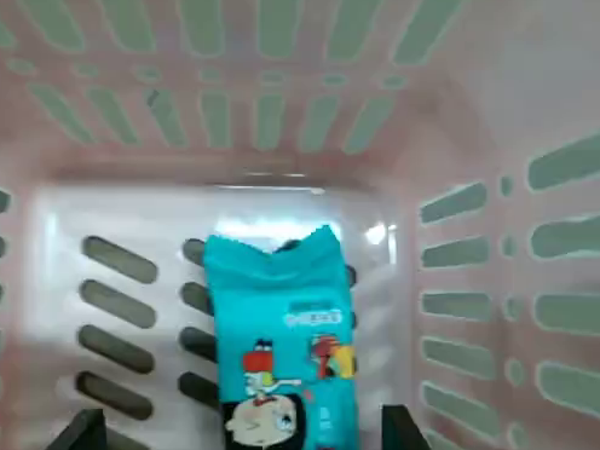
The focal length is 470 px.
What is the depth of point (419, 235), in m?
0.18
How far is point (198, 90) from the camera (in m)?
0.13
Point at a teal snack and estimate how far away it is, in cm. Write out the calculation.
Pixel: (292, 364)
Edge pixels: (220, 389), (353, 378)
Span in the image = sqrt((353 - 220)^2 + (389 - 378)^2) = 133 px
Physical span: about 4.5 cm
Depth = focal length * physical span / span in the image = 470 * 4.5 / 133 = 15.9 cm
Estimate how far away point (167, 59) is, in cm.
11.8
